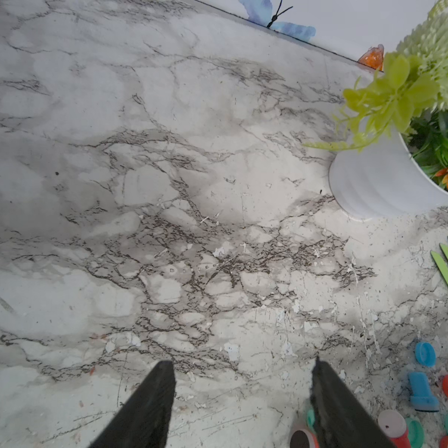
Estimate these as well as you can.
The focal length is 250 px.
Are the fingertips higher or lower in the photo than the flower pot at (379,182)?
lower
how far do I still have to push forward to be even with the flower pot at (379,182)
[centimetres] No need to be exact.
about 18 cm
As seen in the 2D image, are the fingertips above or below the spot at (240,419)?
above
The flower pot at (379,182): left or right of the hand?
right
